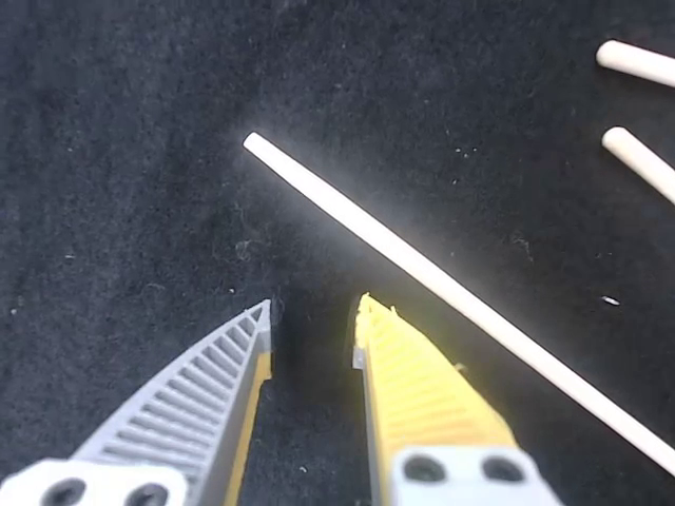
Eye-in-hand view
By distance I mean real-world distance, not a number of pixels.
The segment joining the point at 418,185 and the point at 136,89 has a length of 0.075 m.
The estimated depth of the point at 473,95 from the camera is 0.121 m.
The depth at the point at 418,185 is 0.124 m.
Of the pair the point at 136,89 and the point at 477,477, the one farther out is the point at 136,89.
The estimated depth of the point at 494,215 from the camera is 0.125 m.
